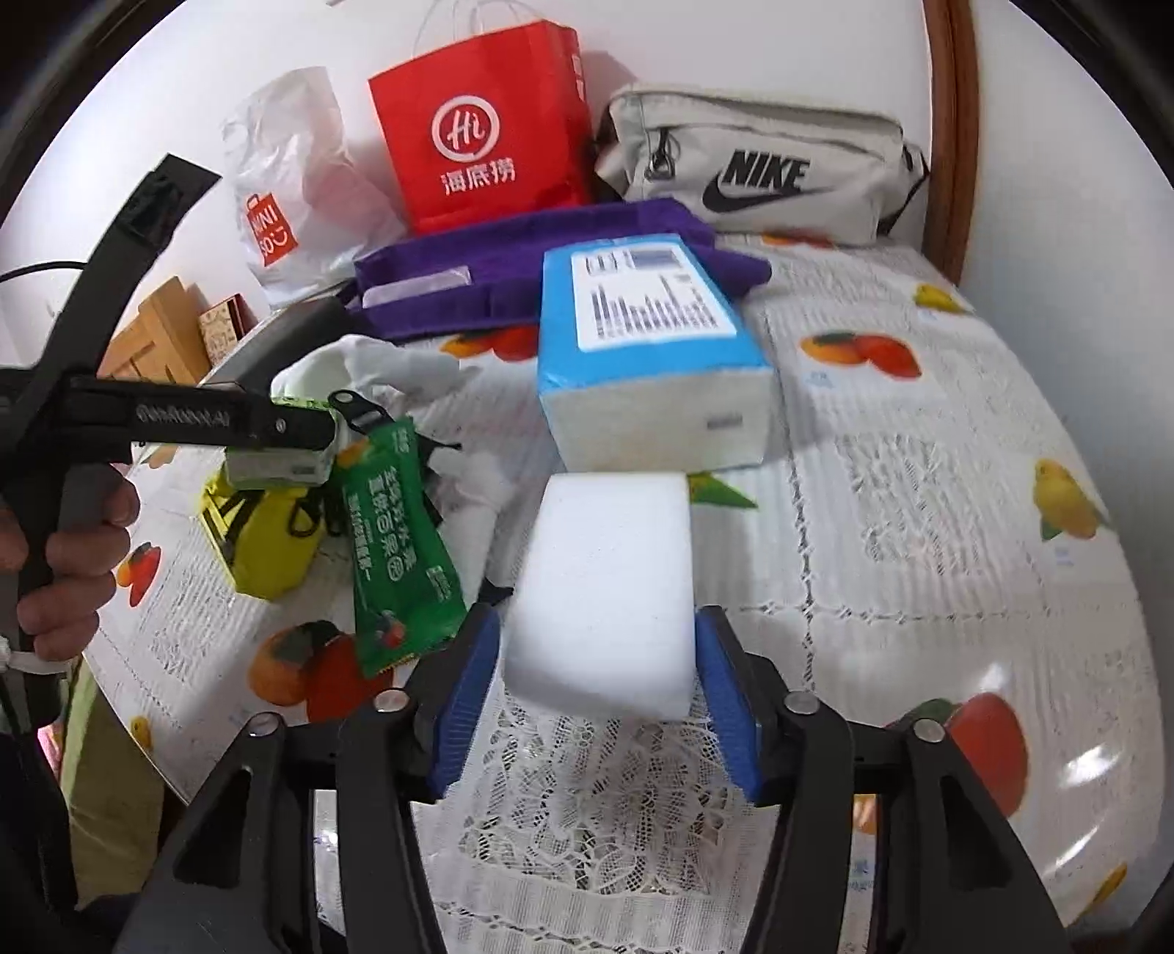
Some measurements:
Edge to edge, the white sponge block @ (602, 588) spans 1.9 inches.
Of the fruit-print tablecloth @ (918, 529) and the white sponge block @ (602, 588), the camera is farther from the fruit-print tablecloth.
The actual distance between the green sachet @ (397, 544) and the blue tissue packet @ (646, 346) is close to 5.1 inches.
